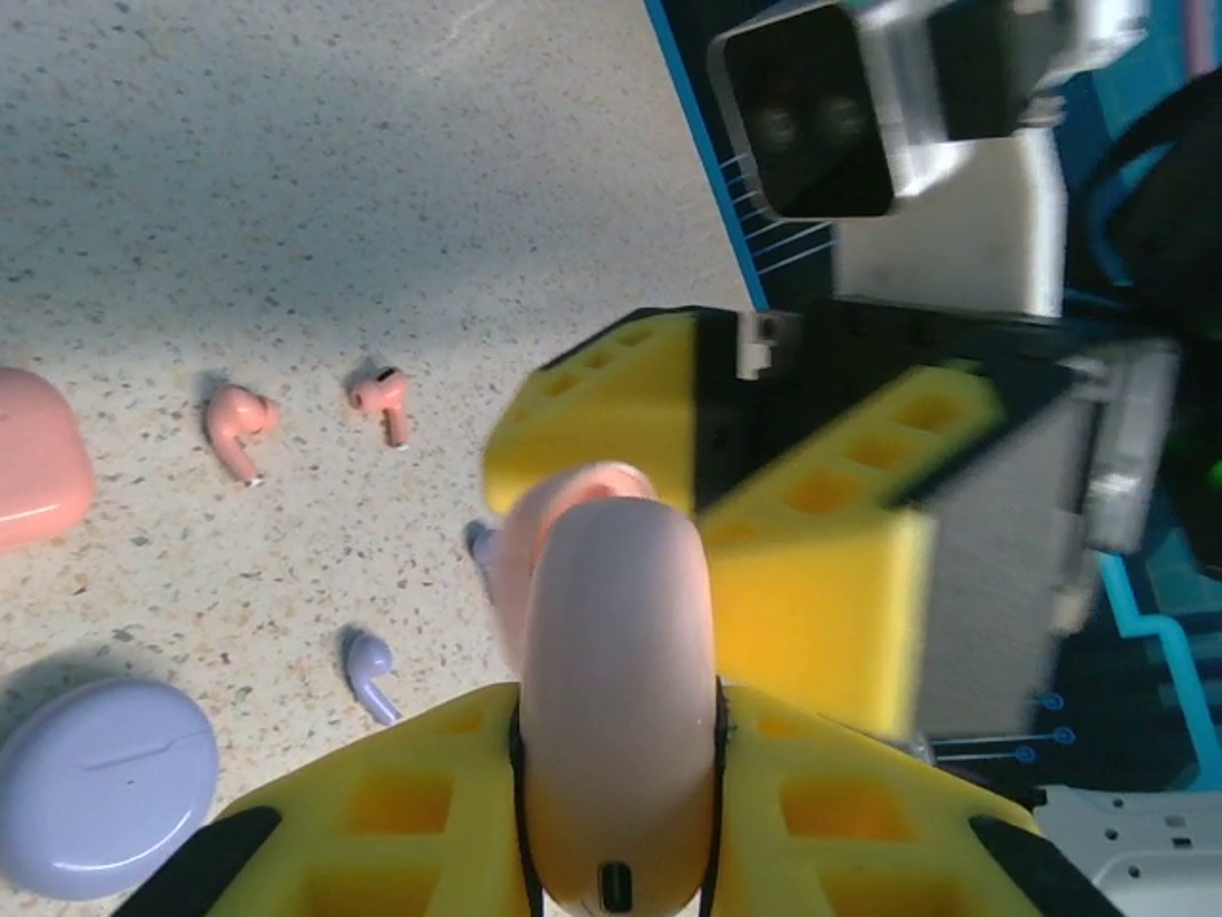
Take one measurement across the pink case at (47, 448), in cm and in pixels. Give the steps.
True span ≈ 3.9 cm
Opposite edges: (47, 383), (47, 537)
Span in pixels = 537 - 383 = 154 px
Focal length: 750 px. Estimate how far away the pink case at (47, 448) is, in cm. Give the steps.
Depth = focal length * true span / span in pixels = 750 * 3.9 / 154 = 19.0 cm
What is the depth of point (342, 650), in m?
0.253
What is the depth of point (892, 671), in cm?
10.0
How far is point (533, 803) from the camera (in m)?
0.071
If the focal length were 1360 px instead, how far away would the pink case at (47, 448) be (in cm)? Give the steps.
Depth = focal length * true span / span in pixels = 1360 * 3.9 / 154 = 34.4 cm
